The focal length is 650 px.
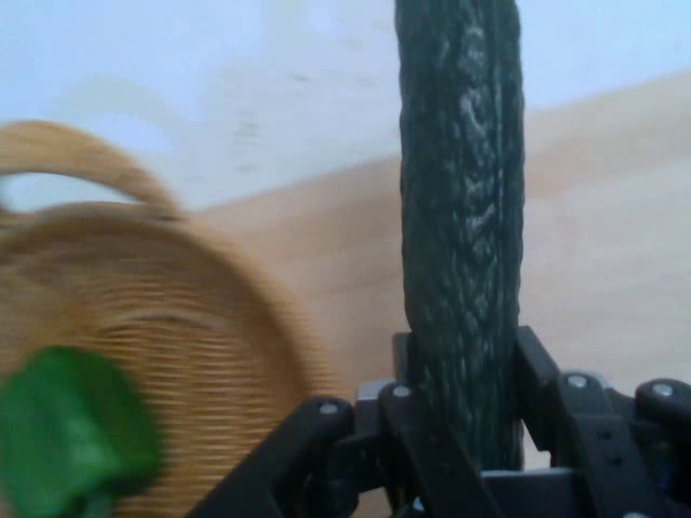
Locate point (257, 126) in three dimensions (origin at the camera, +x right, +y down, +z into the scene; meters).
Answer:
(-0.051, -0.076, 0.376)

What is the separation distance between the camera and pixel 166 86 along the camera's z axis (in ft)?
1.285

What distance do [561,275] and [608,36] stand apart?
13.2 cm

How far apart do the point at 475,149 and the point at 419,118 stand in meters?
0.016

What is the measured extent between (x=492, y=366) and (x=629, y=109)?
234 mm

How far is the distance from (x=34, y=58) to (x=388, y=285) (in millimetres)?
269

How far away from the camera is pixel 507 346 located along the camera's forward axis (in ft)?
0.534

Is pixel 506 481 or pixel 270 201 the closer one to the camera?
pixel 506 481

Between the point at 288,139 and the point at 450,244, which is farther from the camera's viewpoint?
the point at 288,139

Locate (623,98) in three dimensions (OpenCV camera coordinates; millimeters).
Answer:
(143, -83, 341)

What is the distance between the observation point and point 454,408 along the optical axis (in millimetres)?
159

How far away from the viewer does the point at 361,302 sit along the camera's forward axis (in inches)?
13.77

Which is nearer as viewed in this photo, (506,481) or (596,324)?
(506,481)

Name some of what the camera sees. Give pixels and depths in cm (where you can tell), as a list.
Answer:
- cucumber (463,216): 15.7 cm
- basket (162,325)

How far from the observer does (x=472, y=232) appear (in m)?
0.157

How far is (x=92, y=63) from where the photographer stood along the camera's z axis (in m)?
0.406

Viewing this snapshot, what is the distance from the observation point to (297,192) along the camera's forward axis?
1.211 feet

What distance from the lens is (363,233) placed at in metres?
0.357
